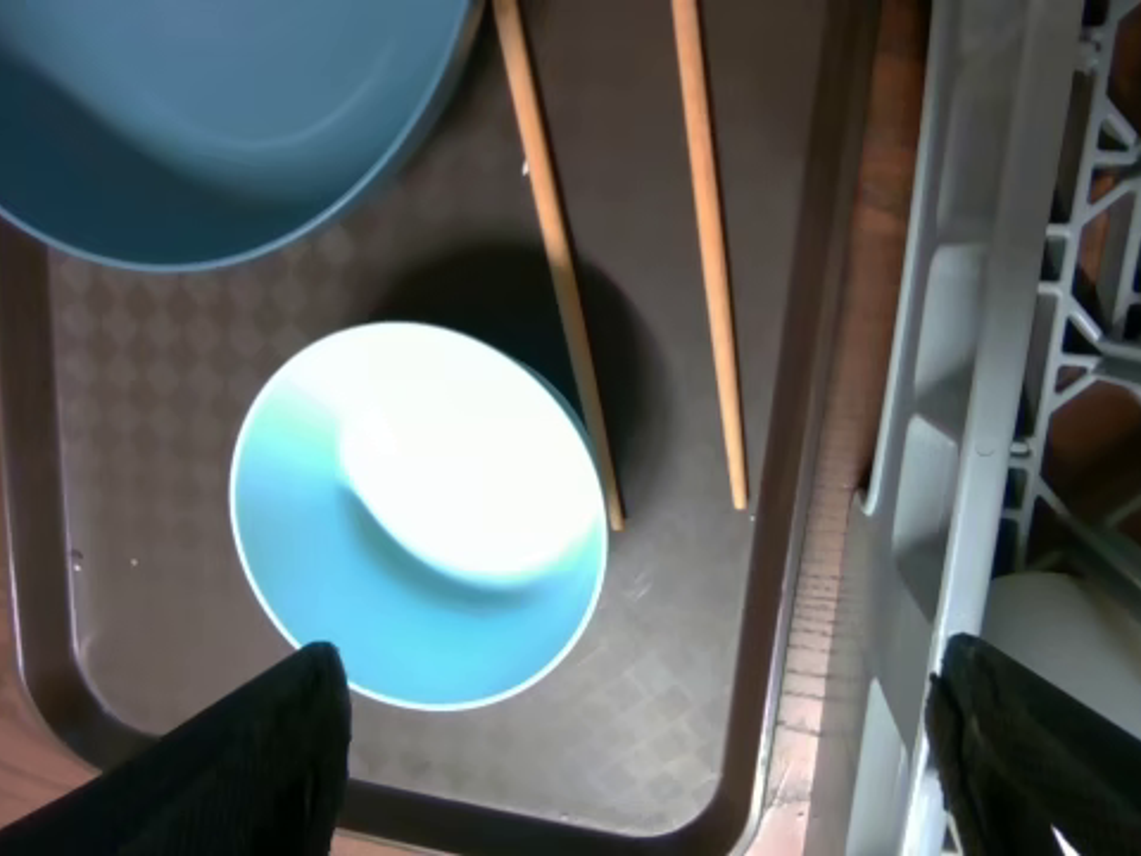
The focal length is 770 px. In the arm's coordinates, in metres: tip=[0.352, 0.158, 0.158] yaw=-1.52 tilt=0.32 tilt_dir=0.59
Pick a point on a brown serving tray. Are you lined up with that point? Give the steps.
Brown serving tray: at (612, 764)
Going straight down, the gripper lands at: (715, 455)
Gap right in the image ≈ -0.036 m
Gap up in the image ≈ -0.118 m
Image right, in the arm's axes = (cos(yaw), sin(yaw)) = (cos(-1.52), sin(-1.52)) = (0.051, -0.999)
Image up, in the arm's axes = (-sin(yaw), cos(yaw)) = (0.999, 0.051)
Move = gap right × image right + gap up × image up = -0.036 × (0.051, -0.999) + (-0.118) × (0.999, 0.051) = (-0.120, 0.030) m
New position = tip + move = (0.352, 0.158) + (-0.120, 0.030) = (0.232, 0.188) m
Distance to move = √((-0.120)² + 0.030²) = 0.124 m
Lined up (within 0.02 m)? 0.124 ≥ 0.02, so no
